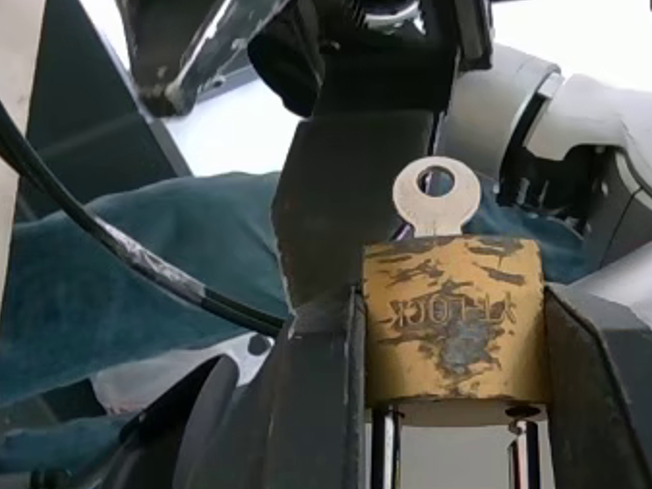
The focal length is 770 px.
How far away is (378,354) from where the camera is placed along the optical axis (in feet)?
0.297

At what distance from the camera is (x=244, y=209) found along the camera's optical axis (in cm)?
81.7

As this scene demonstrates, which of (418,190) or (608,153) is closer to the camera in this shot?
(418,190)

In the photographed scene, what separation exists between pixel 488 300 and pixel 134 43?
0.049m

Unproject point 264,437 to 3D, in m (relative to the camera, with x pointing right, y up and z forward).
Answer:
(-0.006, -0.018, 0.070)

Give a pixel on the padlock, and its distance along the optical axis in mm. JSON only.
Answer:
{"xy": [453, 323], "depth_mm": 90}

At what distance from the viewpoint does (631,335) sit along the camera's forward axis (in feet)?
0.260

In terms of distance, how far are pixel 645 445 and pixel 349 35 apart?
124 millimetres

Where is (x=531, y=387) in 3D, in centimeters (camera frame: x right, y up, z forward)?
(2.4, -1.7, 8.7)

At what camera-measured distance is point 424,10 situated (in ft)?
0.514

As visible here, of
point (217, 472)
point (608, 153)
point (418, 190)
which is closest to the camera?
point (217, 472)

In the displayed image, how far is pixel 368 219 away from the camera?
138 mm

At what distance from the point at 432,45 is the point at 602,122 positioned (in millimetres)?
170

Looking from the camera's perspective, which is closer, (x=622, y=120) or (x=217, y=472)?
(x=217, y=472)

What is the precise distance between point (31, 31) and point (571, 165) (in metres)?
0.270

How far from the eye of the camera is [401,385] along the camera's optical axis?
87mm

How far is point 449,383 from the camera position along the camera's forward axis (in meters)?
0.085

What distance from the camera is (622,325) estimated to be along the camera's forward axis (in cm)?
8.2
